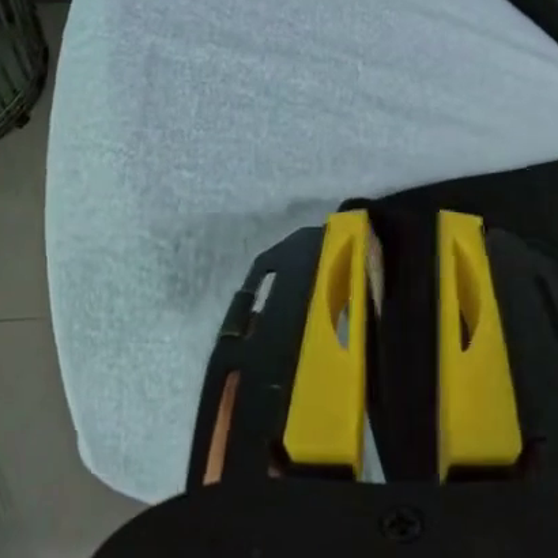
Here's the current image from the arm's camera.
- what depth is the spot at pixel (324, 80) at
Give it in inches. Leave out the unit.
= 8.4
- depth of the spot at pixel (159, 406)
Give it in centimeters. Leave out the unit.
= 18.0
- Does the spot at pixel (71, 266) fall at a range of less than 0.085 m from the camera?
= no
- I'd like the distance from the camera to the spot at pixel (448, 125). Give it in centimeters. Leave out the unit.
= 24.4
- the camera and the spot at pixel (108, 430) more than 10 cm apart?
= yes
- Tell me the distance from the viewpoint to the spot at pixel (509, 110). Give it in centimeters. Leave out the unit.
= 27.2
